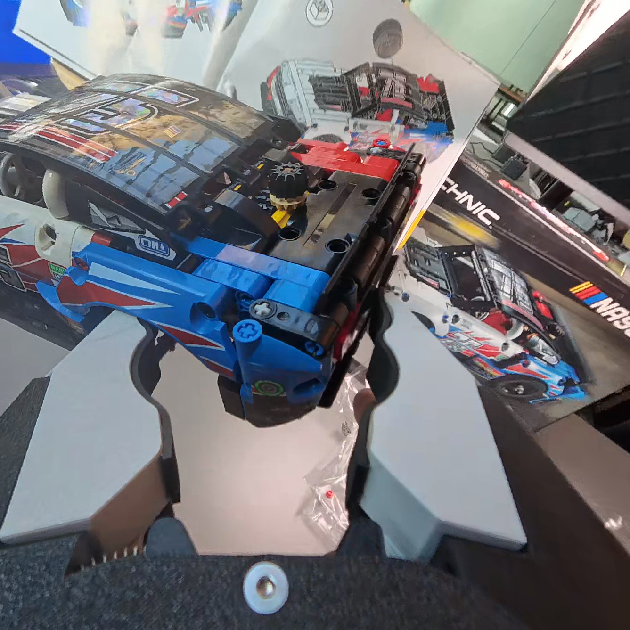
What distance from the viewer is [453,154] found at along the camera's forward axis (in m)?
0.429

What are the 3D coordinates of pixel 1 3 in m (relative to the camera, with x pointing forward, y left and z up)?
(0.564, 0.512, 0.505)

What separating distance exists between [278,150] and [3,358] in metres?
0.339

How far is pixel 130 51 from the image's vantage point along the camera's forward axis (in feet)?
1.221

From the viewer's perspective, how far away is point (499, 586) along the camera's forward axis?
0.056 meters

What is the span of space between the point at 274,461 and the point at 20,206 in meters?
0.331

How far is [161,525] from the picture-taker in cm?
5.7

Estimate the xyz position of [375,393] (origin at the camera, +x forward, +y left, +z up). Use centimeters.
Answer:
(11.2, -1.6, -2.3)

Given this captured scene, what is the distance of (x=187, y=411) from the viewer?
373 millimetres

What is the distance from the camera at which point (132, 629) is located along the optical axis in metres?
0.042

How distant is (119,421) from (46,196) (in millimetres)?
85

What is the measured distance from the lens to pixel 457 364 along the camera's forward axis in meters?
0.099

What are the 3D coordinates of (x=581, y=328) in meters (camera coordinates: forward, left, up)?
(0.427, -0.266, -0.015)

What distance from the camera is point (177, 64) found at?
0.371 m

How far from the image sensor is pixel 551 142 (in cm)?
24.7
